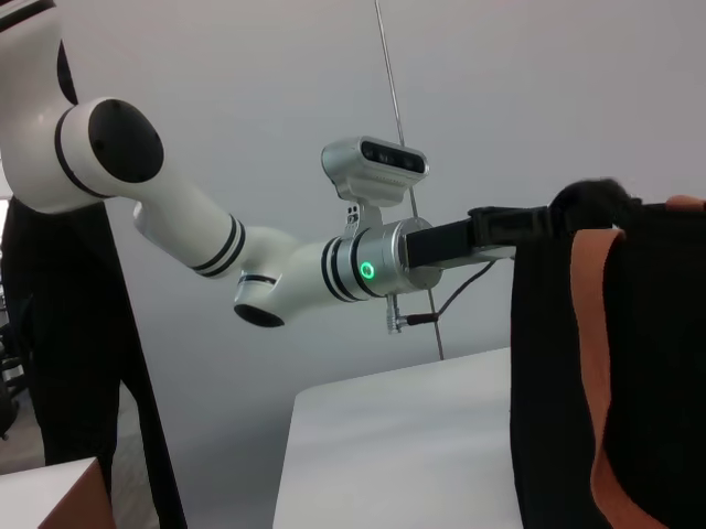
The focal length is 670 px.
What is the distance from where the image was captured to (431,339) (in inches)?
34.46

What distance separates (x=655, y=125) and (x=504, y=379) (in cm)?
37.6

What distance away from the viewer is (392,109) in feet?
2.72

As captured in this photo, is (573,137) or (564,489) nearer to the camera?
(564,489)

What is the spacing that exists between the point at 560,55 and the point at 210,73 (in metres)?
0.43

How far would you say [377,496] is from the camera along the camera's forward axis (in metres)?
0.56

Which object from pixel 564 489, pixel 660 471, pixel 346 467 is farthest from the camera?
pixel 346 467

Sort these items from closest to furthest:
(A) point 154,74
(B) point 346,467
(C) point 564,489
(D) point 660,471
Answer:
(D) point 660,471
(C) point 564,489
(B) point 346,467
(A) point 154,74

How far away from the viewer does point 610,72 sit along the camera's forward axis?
0.83 meters

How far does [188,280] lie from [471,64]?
0.45m

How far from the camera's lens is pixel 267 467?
89.8 centimetres

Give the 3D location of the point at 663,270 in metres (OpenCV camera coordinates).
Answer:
(0.162, 0.002, 0.360)

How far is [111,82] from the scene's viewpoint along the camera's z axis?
2.681ft

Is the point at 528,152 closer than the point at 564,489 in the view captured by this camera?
No

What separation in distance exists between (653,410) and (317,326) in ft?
1.80

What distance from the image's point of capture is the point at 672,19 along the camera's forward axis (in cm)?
81.7

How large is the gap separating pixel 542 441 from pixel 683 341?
121 mm

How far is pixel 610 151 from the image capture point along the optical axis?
0.84 metres

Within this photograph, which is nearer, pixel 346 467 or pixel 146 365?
pixel 346 467

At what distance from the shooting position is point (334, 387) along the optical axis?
0.83 meters

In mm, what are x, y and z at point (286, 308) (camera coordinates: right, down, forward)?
(-66, 37, 589)

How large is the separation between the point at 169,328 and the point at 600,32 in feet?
2.14

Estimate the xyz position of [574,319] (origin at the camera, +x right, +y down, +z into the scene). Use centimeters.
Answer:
(12.6, 3.1, 39.7)
